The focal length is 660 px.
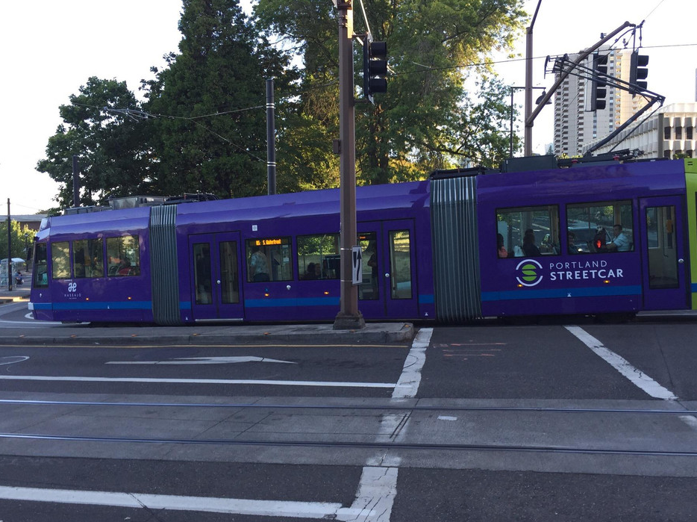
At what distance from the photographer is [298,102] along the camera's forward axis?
106ft

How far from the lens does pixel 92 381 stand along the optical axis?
10462mm

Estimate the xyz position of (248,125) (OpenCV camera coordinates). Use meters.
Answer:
(-5.07, -6.87, 33.57)

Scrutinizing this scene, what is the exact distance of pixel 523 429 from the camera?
6522 millimetres

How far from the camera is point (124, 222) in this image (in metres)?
17.8

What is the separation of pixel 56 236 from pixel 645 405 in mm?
16816

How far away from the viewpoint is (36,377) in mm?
11222

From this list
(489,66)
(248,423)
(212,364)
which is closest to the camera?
(248,423)

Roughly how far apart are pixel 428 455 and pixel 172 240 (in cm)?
1235

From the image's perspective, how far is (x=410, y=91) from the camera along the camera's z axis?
2614cm

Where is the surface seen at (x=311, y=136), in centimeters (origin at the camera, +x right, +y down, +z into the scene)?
(-176, -596, 3168)

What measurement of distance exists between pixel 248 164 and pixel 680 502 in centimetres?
3023

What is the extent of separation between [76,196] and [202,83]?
8.26 metres

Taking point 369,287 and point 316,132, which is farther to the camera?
point 316,132

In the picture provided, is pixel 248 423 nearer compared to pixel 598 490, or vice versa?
pixel 598 490

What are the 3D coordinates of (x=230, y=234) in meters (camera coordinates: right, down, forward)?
(-2.87, -0.65, 16.15)

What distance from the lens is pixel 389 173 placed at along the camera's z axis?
88.8ft

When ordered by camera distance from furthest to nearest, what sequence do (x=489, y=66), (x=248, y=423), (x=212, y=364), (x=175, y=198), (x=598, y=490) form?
(x=489, y=66)
(x=175, y=198)
(x=212, y=364)
(x=248, y=423)
(x=598, y=490)

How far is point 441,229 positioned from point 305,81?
2022 centimetres

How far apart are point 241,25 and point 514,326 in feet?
87.1

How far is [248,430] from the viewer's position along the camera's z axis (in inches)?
281

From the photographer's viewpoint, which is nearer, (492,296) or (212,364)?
(212,364)

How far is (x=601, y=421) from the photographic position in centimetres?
663
